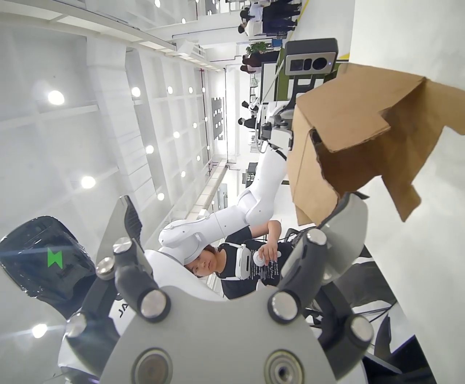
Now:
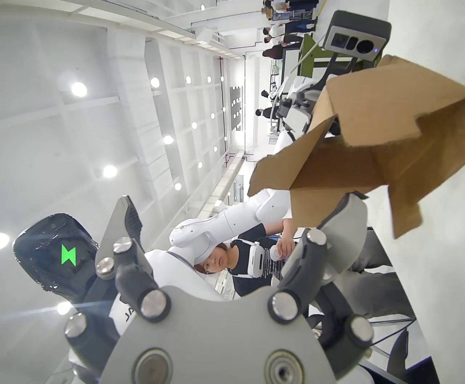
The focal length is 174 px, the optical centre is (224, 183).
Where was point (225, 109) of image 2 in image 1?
[207, 119]
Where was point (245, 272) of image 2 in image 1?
[233, 275]
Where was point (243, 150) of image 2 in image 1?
[226, 158]
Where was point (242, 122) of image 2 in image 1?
[224, 131]
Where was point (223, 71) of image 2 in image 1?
[205, 82]
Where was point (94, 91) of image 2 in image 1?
[72, 99]
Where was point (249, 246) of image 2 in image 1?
[236, 248]
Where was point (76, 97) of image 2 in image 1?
[52, 105]
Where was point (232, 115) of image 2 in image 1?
[214, 125]
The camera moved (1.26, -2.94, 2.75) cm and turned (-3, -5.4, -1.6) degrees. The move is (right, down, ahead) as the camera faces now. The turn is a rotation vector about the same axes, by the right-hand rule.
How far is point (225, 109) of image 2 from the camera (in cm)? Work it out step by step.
Same point in image 1: (207, 119)
Lens distortion: small
With the camera's turn undone = (207, 119) rotated by (3, 5.4, 1.6) degrees = (225, 109)
Disparity in x = 225 − 225 = 0 px, too small to triangulate
Depth ≈ 710.2 cm
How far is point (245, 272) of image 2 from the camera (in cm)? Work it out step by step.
Same point in image 1: (233, 275)
Lens distortion: small
With the camera's turn undone = (233, 275) rotated by (3, 5.4, 1.6) degrees = (247, 265)
Disparity in y = 265 − 272 = -7 px, too small to triangulate
Depth ≈ 87.3 cm
